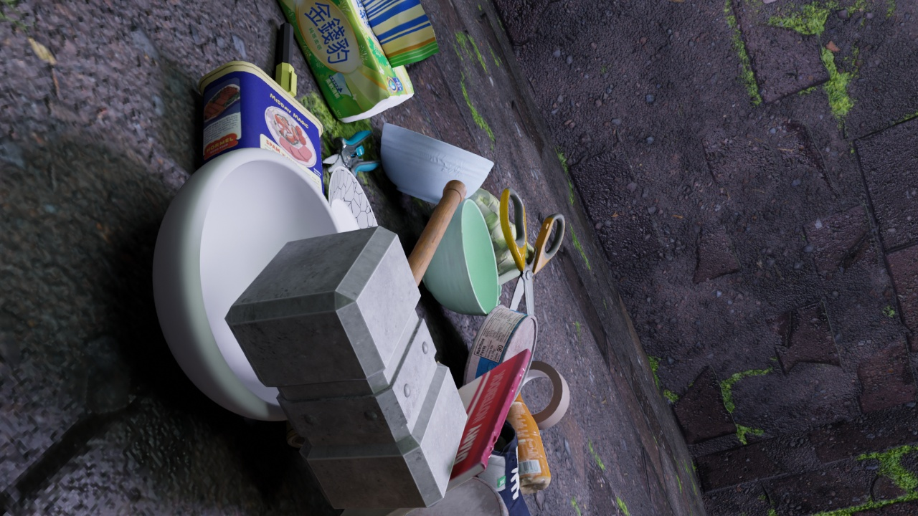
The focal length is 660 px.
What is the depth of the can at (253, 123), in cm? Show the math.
Opposite edges: (201, 78), (323, 192)
True span ≈ 13.9 cm
Span in the image = √((323 − 201)² + (192 − 78)²) = 167 px
Distance = focal length × true span / span in the image = 660 × 13.9 / 167 = 54.9 cm
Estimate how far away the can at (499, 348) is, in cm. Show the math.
Opposite edges: (500, 304), (475, 378)
True span ≈ 9.9 cm
Span in the image = √((500 − 475)² + (378 − 304)²) = 78 px
Distance = focal length × true span / span in the image = 660 × 9.9 / 78 = 83.8 cm
